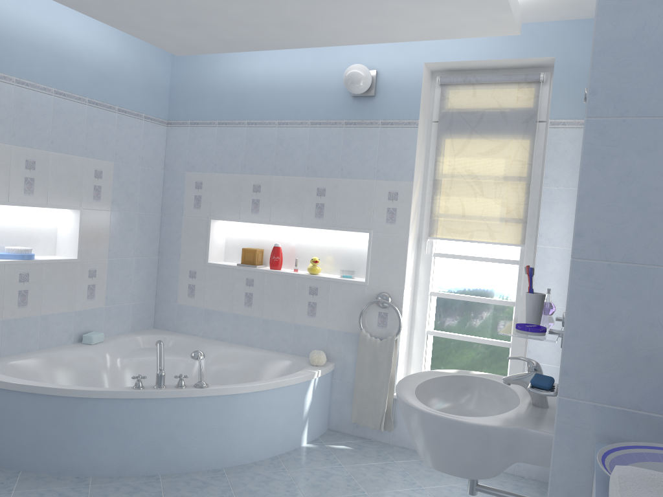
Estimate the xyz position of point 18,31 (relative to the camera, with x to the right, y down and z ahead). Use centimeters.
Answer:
(-176, -122, 322)

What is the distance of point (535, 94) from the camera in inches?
135

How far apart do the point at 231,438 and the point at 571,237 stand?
2.17 metres

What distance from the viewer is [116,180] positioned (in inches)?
157

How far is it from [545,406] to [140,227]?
10.7 feet

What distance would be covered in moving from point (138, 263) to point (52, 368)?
101 cm

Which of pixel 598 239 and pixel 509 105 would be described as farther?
pixel 509 105

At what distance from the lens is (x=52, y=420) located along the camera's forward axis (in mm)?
2871

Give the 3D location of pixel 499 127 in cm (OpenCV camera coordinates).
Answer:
(103, -74, 351)

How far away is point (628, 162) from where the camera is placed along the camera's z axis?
131cm

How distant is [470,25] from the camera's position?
9.32 ft

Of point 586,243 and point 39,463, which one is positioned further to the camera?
point 39,463

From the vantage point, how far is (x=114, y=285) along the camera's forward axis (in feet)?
13.3

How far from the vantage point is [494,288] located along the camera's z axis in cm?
357

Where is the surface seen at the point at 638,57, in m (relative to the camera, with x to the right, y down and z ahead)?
(0.70, -0.43, 1.30)

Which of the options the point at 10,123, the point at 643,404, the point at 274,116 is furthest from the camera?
the point at 274,116

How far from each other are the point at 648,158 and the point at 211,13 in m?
2.36

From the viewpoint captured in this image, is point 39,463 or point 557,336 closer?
point 557,336

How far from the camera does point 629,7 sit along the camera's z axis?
131 centimetres

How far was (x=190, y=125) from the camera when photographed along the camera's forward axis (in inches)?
169

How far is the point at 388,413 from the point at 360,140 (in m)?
1.74

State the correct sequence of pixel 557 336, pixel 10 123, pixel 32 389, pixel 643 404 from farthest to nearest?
pixel 10 123 → pixel 32 389 → pixel 557 336 → pixel 643 404

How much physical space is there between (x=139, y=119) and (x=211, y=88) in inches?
22.1
